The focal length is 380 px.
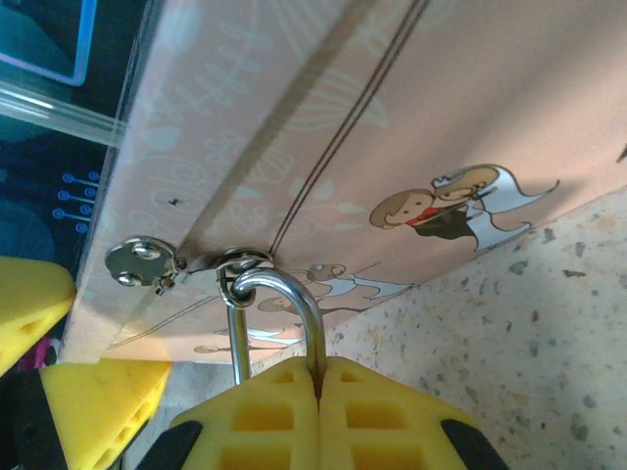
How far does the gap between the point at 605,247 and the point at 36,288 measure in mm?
139

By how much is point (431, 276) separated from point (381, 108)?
0.066 m

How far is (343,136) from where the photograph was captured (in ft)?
0.197

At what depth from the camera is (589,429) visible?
0.072 meters

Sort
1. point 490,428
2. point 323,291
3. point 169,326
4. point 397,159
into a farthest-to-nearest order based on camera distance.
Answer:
point 169,326, point 323,291, point 490,428, point 397,159

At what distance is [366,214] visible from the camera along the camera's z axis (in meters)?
0.079

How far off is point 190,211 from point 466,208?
5.6 cm

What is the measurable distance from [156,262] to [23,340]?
0.164ft

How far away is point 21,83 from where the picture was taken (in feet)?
2.232

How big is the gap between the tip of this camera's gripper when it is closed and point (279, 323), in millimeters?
47

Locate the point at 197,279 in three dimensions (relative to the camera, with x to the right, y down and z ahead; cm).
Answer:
(-3.1, 1.1, 10.0)

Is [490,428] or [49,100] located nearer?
[490,428]

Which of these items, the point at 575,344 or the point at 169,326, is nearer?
the point at 575,344

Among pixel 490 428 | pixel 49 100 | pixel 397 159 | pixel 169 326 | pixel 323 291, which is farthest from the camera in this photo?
pixel 49 100

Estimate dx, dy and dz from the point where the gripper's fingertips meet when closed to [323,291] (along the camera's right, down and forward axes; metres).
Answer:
(0.001, -0.019, 0.021)

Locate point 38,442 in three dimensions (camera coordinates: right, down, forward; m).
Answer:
(-0.123, 0.090, 0.168)

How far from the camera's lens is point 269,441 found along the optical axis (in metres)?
0.060

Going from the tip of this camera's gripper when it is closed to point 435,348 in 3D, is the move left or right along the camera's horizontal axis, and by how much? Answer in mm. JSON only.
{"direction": "right", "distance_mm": 32}

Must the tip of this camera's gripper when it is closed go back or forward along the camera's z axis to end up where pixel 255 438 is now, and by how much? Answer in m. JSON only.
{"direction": "back", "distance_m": 0.033}

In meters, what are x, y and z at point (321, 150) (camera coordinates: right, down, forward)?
(0.001, -0.014, 0.062)

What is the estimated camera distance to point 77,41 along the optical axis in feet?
2.001

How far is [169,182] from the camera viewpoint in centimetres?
6.6

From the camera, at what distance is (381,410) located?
0.238 ft

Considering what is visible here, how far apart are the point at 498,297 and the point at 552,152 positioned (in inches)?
1.55

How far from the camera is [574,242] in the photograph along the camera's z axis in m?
0.081

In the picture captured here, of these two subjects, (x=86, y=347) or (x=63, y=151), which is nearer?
(x=86, y=347)
